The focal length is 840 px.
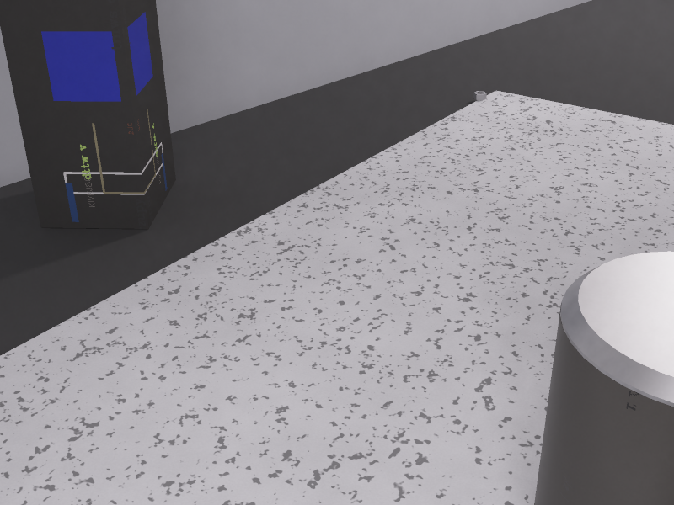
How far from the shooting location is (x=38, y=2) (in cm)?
44.9

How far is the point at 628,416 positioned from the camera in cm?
19.8

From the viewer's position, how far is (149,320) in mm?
417

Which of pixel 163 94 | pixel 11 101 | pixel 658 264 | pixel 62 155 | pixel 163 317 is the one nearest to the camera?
pixel 658 264

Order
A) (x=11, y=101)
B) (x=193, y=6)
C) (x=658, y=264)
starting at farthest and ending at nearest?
(x=193, y=6) → (x=11, y=101) → (x=658, y=264)

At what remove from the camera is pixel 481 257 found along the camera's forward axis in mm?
470

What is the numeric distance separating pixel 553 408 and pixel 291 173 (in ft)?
1.250

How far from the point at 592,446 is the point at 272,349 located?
0.206 metres

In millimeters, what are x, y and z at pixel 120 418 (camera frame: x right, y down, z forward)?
(-91, 69, 351)

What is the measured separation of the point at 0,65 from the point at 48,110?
10.11 inches

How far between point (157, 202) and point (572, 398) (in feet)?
1.205

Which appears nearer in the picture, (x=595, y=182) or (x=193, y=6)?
(x=595, y=182)

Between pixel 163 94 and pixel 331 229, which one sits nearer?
pixel 331 229

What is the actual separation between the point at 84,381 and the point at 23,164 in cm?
42.3

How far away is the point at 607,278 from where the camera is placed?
0.754 ft

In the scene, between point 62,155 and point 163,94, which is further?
point 163,94

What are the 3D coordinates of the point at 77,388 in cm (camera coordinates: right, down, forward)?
(-11.4, 6.0, 36.9)

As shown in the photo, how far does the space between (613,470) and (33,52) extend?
38.4 cm

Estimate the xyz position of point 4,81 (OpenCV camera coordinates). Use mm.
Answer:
(-278, -143, 703)

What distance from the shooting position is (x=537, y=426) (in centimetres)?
34.3

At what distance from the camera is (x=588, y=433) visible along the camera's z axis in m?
0.210

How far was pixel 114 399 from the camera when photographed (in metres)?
0.362

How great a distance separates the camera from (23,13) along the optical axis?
452 millimetres
